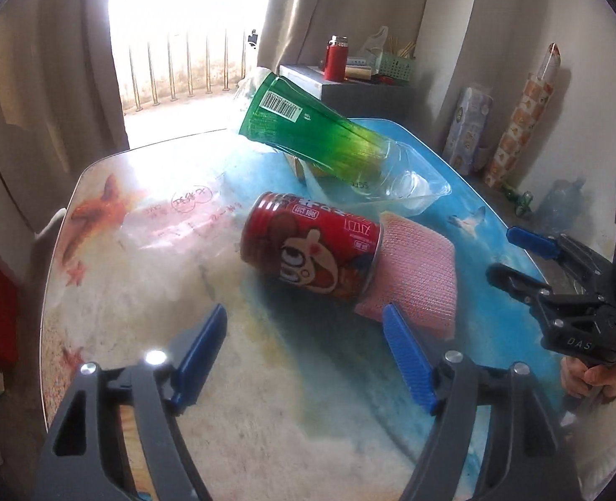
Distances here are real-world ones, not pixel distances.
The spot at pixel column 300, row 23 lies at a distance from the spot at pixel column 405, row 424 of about 1259 millimetres.
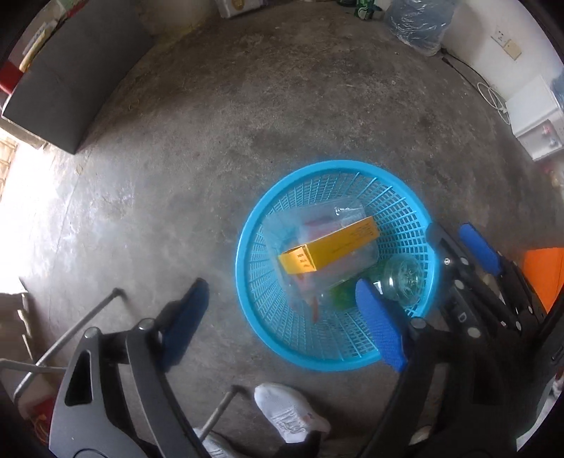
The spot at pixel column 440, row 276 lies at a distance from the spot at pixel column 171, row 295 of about 508 millimetres.
